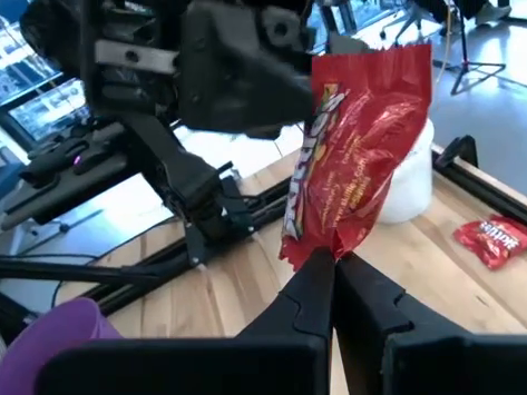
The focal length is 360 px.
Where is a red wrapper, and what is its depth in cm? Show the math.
Location: (372, 88)
Edges: (301, 146), (399, 164)
Apparent span = √((399 − 301)² + (164 − 146)²) = 100 px
Physical span ≈ 3.1 cm
Depth = focal length × physical span / apparent span = 360 × 3.1 / 100 = 11.2 cm
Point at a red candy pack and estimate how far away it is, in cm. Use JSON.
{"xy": [496, 238], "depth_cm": 44.1}
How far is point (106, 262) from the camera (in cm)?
74.4
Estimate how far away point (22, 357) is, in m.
0.462
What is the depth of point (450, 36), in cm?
251.8
